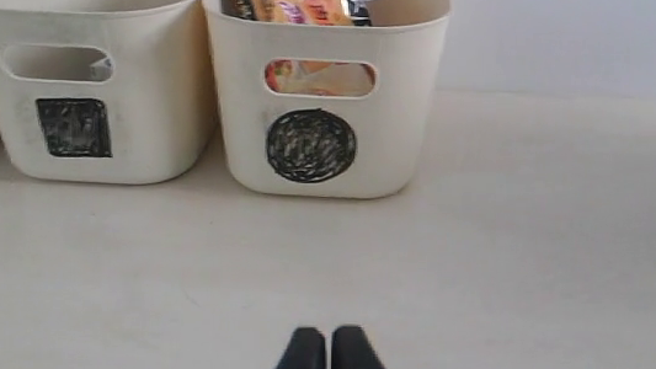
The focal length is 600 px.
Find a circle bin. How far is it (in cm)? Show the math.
Pixel: (310, 144)
Endpoints: (214, 67), (435, 74)
Size in the image = √((435 − 214)² + (74 − 67)²) = 221 px
Physical size ≈ 16.0 cm
Distance from the camera = focal length × physical size / size in the image = 600 × 16.0 / 221 = 43.4 cm
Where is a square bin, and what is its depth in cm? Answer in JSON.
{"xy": [74, 127], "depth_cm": 46.5}
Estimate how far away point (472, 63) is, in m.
0.657
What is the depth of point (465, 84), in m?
0.672
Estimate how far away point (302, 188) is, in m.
0.484
